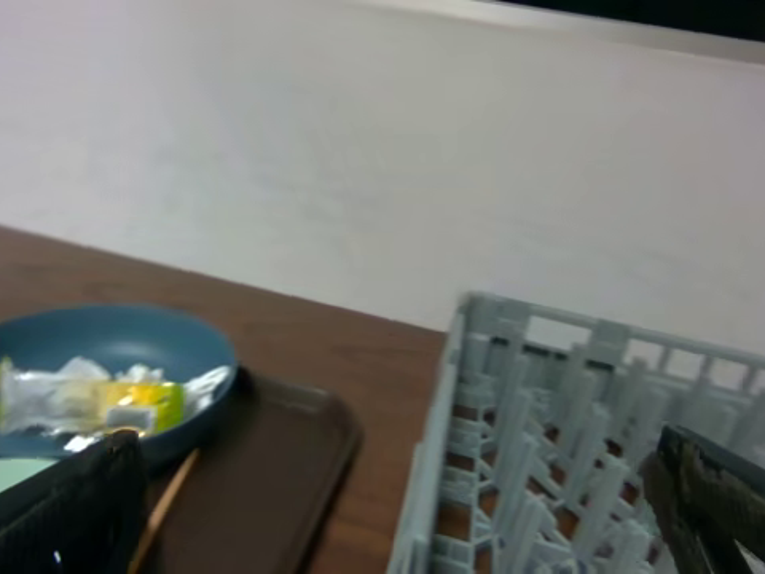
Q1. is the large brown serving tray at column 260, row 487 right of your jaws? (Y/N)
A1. N

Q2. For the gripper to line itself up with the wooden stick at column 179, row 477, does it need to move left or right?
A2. left

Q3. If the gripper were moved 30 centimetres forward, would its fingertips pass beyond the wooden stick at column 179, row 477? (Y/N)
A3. Y

